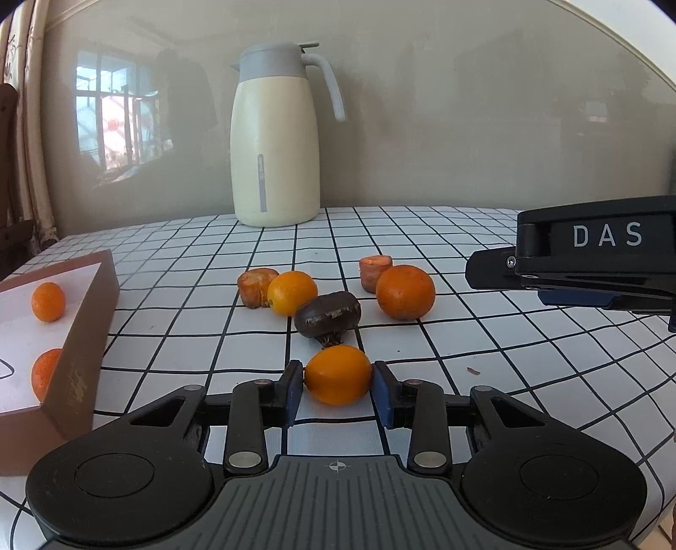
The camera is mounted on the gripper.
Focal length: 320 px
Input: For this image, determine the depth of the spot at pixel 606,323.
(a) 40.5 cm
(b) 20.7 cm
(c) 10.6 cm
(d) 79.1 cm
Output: b
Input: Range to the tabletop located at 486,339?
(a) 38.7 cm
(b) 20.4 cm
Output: b
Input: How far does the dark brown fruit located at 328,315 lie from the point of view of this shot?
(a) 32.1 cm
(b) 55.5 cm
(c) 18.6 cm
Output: c
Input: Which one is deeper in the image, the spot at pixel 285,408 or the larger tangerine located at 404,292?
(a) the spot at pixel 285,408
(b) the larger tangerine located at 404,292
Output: b
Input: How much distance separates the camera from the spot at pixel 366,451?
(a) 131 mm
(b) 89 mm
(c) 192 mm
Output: a
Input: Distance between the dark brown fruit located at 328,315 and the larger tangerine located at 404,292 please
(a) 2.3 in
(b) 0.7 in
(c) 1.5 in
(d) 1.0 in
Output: a
